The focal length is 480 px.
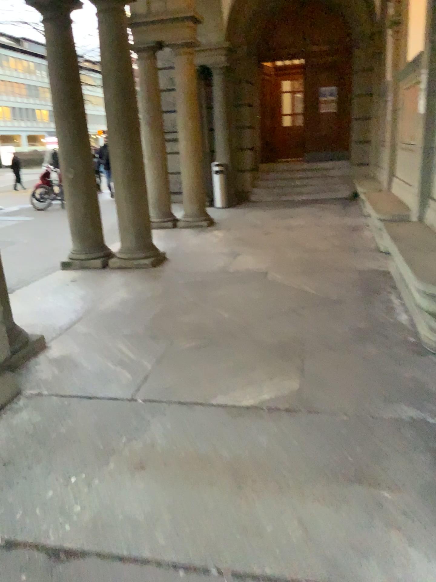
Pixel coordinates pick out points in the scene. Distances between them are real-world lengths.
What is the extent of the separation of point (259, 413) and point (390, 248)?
2.15m

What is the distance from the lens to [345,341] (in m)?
3.43

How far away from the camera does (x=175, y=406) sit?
2746mm

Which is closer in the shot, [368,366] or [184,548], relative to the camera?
[184,548]

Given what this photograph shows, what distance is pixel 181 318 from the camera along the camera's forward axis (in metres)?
4.08

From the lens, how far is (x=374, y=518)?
6.22 feet

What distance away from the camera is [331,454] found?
7.45 ft

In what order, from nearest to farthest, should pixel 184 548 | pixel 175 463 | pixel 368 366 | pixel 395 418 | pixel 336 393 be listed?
pixel 184 548 → pixel 175 463 → pixel 395 418 → pixel 336 393 → pixel 368 366

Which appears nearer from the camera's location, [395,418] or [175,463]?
[175,463]

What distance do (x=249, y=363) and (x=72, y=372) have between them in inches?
46.6

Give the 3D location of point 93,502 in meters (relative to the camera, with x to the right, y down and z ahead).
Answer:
(-0.53, 0.93, 2.07)

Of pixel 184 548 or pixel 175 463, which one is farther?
pixel 175 463

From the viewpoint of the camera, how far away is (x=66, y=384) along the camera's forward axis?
307 centimetres

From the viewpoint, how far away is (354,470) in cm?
216

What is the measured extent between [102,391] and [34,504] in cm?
95

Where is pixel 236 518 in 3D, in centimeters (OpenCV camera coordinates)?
(8, 94, 194)

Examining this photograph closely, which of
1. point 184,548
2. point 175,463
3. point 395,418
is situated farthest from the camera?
point 395,418

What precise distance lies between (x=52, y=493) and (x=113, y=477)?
269 mm

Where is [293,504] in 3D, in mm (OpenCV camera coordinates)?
(314, 909, 1993)

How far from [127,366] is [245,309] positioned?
1294 millimetres

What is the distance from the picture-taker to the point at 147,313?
423cm

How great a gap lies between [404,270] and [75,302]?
298 centimetres

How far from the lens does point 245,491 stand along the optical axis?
208 cm
